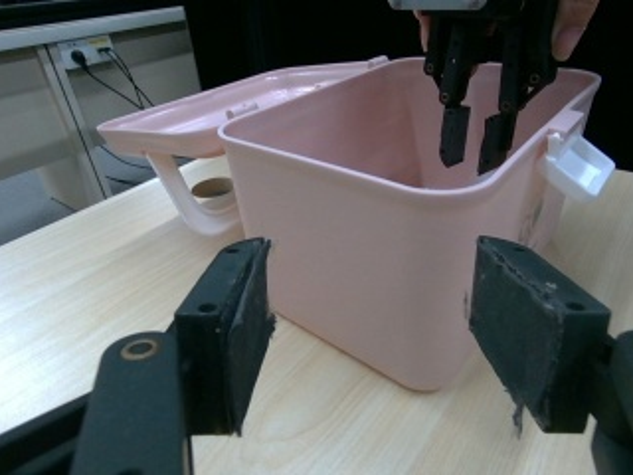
Looking at this photo, is pixel (x=467, y=430) or pixel (x=440, y=88) farther from where the picture was taken?
A. pixel (x=440, y=88) B. pixel (x=467, y=430)
=> A.
Can you tell if pixel (x=404, y=398) is closer to the camera than pixel (x=52, y=349)?
A. No B. Yes
=> B.
What's the camera depth reading for pixel (x=576, y=337)?
A. 19.7 centimetres B. 11.5 centimetres C. 6.8 centimetres D. 4.0 centimetres
=> C.
what depth is pixel (x=238, y=444) at
A. 5.0 centimetres B. 22.1 centimetres C. 10.5 centimetres
=> B.
What's the distance to pixel (x=426, y=301) from the camera position?
A. 19.3 centimetres B. 29.6 centimetres C. 69.8 centimetres D. 45.5 centimetres
=> A.
